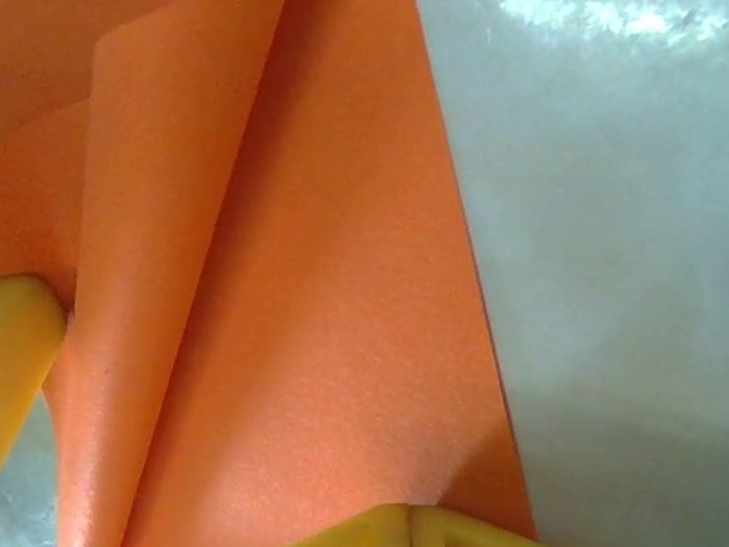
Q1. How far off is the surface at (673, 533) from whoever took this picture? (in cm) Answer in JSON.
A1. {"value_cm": 7.2}

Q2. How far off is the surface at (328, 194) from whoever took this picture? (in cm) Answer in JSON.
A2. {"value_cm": 8.4}

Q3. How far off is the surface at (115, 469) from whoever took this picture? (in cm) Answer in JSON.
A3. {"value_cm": 11.5}

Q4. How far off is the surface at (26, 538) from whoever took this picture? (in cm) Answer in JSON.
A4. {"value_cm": 16.8}

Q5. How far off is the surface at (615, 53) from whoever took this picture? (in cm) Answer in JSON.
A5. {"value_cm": 6.2}

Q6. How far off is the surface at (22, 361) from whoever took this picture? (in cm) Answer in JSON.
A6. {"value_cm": 11.4}

